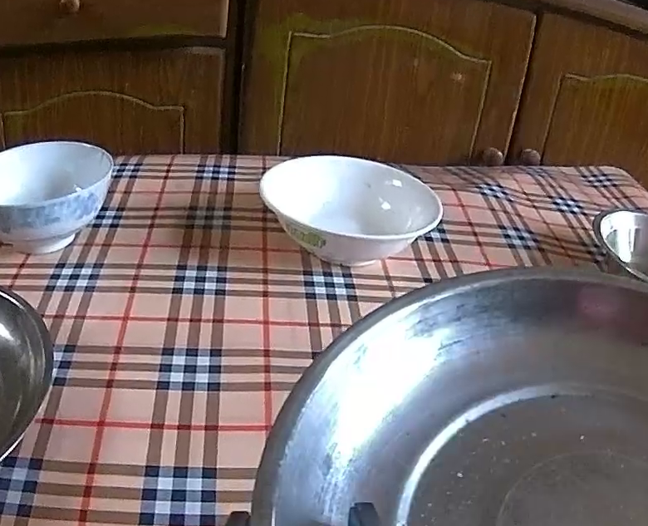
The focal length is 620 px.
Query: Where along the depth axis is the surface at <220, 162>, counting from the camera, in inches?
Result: Roughly 26.6 inches
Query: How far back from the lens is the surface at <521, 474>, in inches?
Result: Roughly 7.1 inches
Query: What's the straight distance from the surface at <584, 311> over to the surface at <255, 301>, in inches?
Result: Roughly 11.4 inches
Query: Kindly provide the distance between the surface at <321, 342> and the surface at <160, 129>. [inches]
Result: Roughly 20.5 inches
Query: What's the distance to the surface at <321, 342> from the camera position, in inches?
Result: Roughly 17.1 inches
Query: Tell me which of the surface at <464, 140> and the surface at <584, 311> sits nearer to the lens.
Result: The surface at <584, 311>
